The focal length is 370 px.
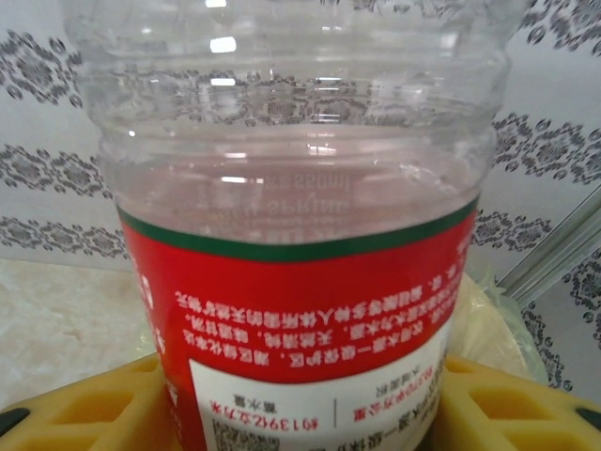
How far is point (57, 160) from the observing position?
43.5cm

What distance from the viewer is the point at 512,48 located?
1.062 ft

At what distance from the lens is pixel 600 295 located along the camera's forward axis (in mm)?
451

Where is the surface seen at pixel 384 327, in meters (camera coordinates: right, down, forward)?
(0.011, 0.013, 0.050)

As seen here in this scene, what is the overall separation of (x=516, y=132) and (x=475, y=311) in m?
0.204

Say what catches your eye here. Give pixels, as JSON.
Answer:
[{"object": "clear plastic bottle", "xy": [300, 282]}]

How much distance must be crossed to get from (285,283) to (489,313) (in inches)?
12.08

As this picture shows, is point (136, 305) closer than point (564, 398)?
No

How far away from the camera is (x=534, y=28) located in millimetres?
311

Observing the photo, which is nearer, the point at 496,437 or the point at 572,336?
the point at 496,437

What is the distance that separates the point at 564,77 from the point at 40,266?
0.736 metres

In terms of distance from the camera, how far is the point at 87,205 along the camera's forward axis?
49.1 centimetres

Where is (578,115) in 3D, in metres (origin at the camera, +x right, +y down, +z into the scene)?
(0.281, -0.116, 0.370)

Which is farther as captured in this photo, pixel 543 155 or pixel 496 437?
pixel 543 155

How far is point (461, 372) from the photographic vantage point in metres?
0.079

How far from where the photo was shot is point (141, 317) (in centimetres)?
55.9

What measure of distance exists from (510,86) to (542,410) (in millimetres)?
367

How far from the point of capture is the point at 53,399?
0.220ft
